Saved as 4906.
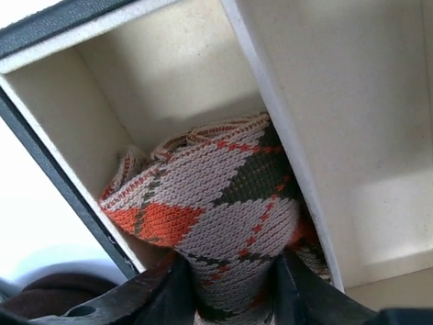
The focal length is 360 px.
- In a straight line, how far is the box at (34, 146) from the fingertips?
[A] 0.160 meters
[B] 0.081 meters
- B
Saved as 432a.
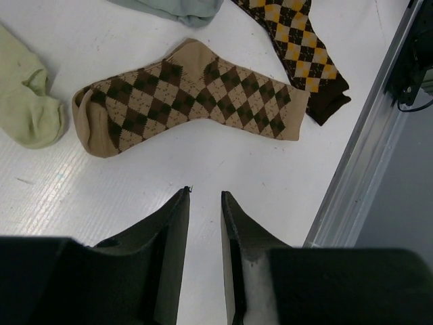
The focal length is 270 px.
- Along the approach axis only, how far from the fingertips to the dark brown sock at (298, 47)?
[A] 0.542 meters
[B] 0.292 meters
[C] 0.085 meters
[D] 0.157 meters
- B
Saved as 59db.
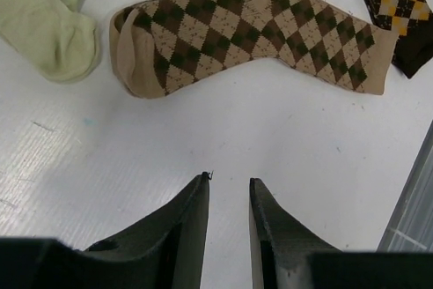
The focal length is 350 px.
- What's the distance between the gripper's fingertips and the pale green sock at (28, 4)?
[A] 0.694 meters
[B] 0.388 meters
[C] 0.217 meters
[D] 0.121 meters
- C
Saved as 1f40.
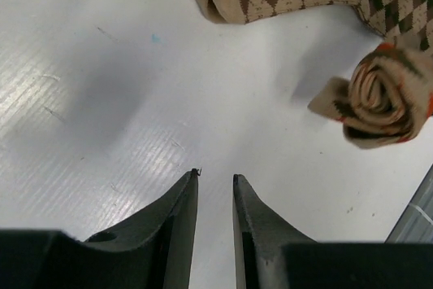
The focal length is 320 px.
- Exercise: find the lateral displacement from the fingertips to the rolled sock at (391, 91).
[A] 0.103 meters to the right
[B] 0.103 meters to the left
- A
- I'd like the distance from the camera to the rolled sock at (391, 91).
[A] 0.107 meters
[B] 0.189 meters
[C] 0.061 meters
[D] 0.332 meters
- B
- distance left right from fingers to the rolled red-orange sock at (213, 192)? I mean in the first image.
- 0.005 meters to the left
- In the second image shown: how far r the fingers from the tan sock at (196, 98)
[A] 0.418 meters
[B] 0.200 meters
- B
